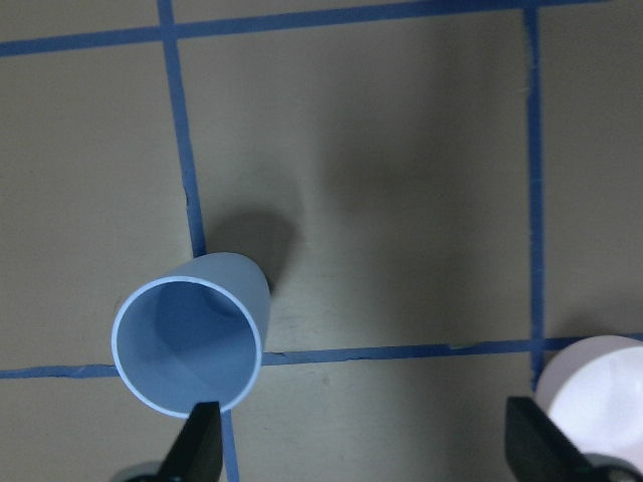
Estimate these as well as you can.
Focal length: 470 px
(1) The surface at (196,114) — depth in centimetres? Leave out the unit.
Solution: 31.6
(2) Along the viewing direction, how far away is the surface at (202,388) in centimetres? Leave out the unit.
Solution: 27.2
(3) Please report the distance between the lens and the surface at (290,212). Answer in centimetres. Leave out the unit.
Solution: 32.8
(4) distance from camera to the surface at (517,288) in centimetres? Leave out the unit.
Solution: 33.4
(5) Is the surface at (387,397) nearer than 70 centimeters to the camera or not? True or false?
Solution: true
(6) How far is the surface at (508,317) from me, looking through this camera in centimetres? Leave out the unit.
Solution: 33.8
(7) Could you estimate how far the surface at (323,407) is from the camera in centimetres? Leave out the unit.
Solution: 35.8
